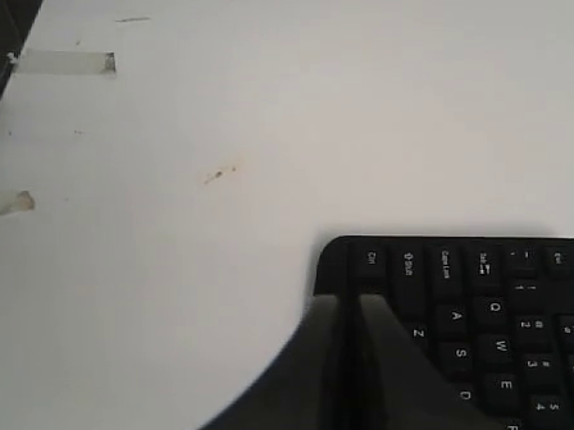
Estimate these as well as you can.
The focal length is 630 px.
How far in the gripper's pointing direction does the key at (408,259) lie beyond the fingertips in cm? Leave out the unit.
18.7
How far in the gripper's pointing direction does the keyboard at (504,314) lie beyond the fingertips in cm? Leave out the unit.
16.2
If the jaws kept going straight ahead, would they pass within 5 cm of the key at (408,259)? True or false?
False.
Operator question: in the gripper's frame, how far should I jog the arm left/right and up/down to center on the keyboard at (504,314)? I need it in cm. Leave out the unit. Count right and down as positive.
[+7.8, +8.5]
